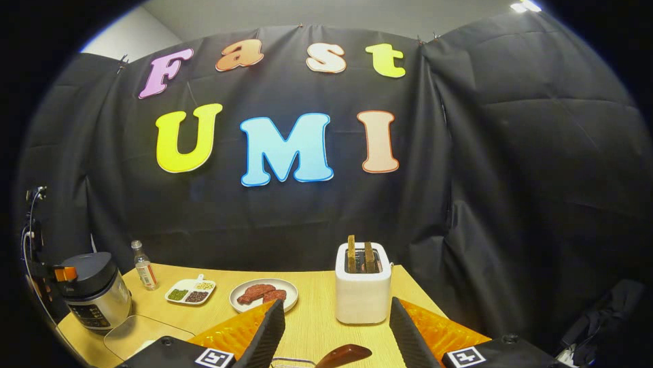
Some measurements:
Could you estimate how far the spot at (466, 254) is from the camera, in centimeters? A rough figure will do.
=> 70 centimeters.
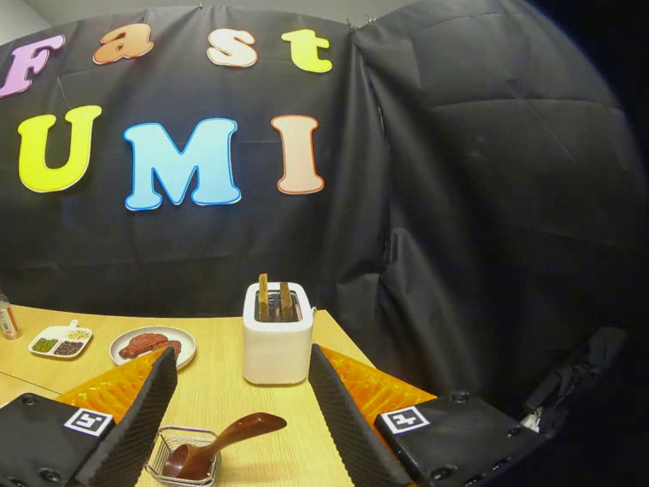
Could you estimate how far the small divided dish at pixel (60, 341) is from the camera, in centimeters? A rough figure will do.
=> 40 centimeters.
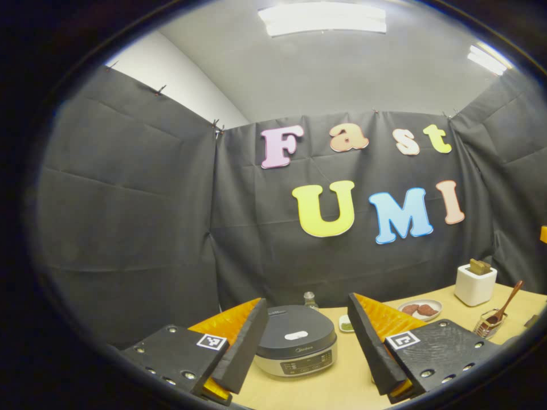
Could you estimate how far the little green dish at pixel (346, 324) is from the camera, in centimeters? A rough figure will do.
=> 55 centimeters.
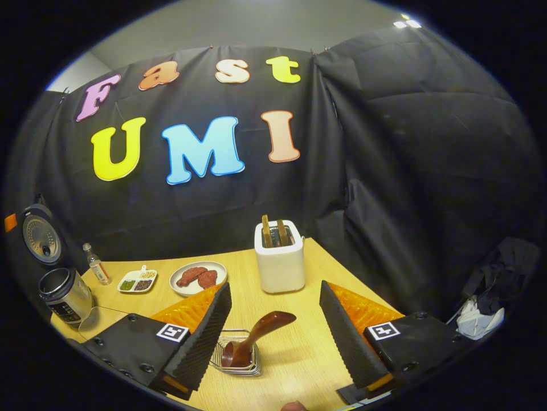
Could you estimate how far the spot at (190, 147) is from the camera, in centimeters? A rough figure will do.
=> 77 centimeters.
